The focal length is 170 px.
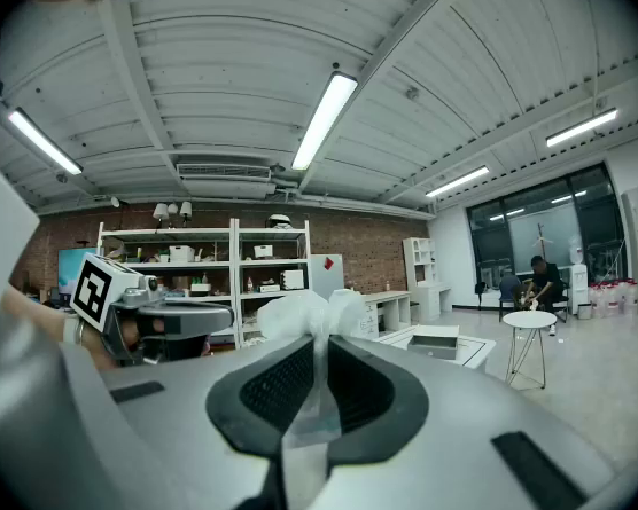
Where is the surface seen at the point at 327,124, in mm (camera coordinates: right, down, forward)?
(65, -1121, 1277)

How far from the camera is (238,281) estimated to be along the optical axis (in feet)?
6.66

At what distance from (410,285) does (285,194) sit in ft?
11.15

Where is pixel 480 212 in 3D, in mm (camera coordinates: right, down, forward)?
(4079, -1080, 3345)

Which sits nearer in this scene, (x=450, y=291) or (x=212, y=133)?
(x=212, y=133)

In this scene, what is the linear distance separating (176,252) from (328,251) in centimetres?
244.0

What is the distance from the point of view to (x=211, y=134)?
64.16 inches

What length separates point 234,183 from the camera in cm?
221.7

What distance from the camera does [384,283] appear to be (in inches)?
144.60

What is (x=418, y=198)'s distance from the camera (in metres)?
3.86

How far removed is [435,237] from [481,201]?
157.2cm

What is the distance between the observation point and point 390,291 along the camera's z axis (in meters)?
3.53

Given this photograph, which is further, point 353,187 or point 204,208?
point 353,187

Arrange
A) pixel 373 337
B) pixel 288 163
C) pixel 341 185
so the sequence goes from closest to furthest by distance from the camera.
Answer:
pixel 288 163
pixel 373 337
pixel 341 185

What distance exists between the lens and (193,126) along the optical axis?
1.43 m

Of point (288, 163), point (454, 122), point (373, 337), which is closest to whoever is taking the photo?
point (454, 122)

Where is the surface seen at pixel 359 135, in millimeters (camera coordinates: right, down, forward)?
(504, -1511, 1903)

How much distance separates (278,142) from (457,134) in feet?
7.86

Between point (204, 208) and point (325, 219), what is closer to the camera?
point (204, 208)

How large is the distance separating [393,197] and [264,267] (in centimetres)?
288.4

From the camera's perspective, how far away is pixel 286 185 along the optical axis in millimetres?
2660

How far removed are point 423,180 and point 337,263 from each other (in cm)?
211.0

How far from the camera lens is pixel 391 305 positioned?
3.14 meters
